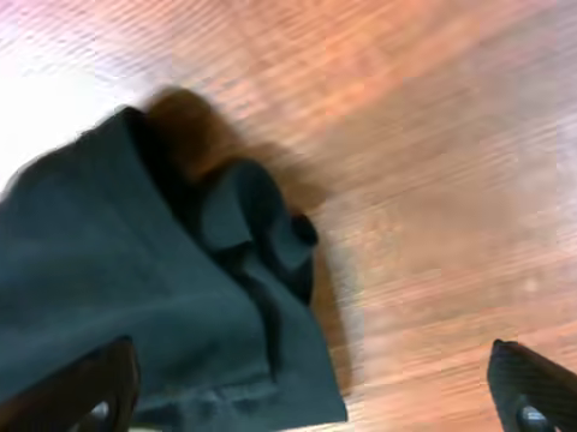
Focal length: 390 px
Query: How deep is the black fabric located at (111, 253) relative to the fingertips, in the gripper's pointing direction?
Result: 4.8 cm
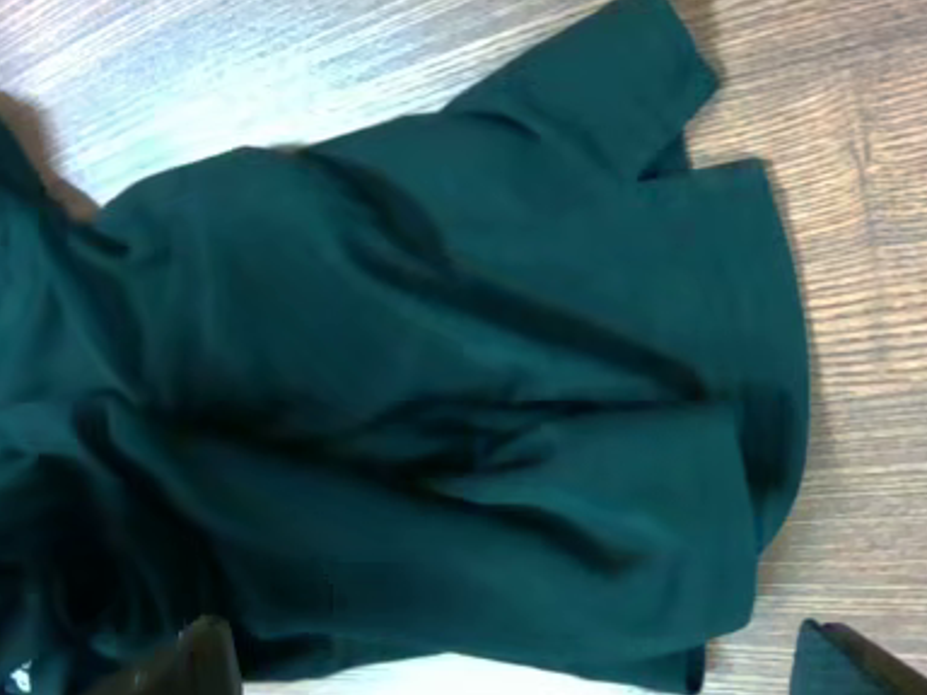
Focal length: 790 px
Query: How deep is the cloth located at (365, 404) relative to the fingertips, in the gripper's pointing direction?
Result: 21.2 cm
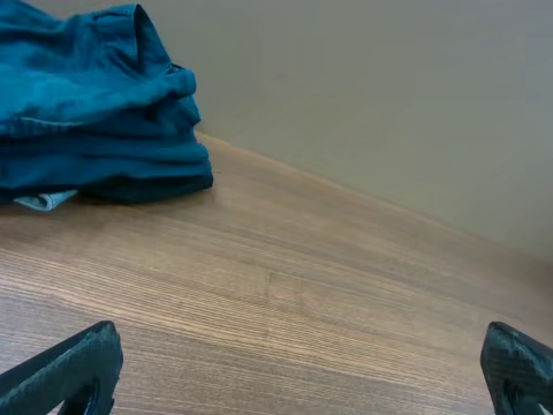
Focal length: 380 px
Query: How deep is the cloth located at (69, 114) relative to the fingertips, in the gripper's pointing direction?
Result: 21.5 cm
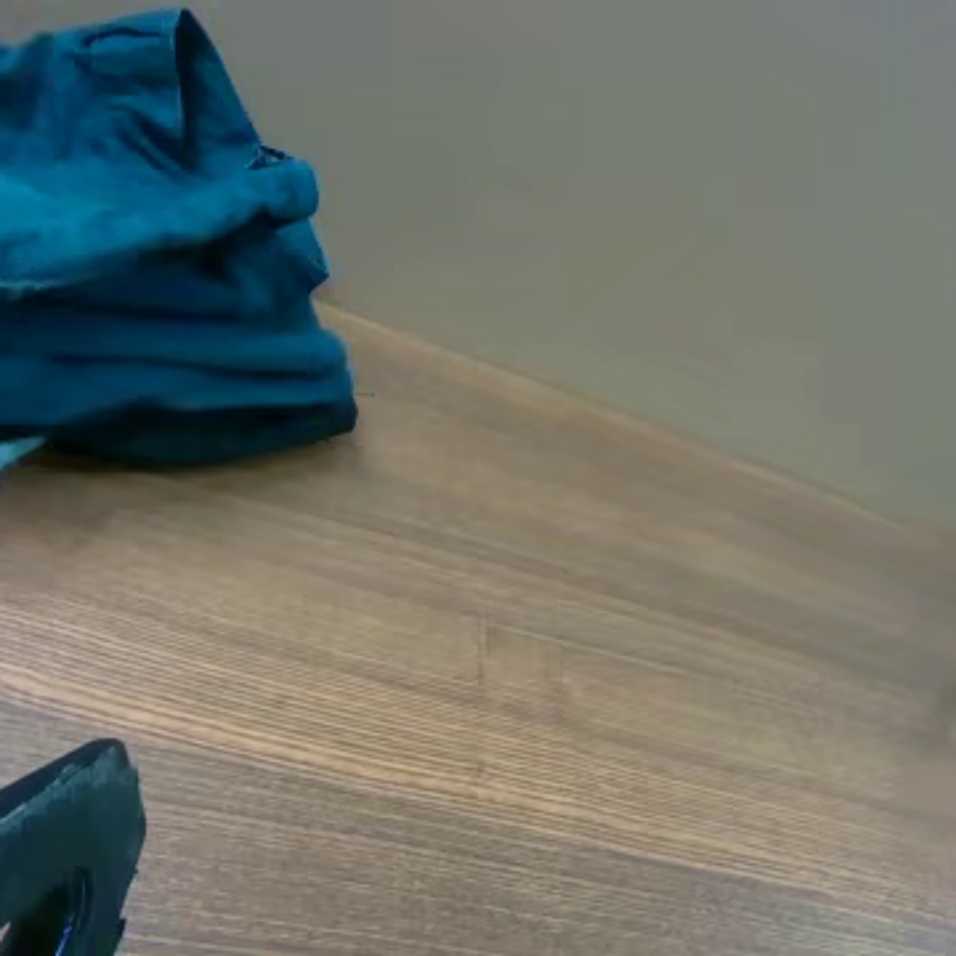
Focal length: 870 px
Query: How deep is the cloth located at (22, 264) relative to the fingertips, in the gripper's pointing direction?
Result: 21.5 cm
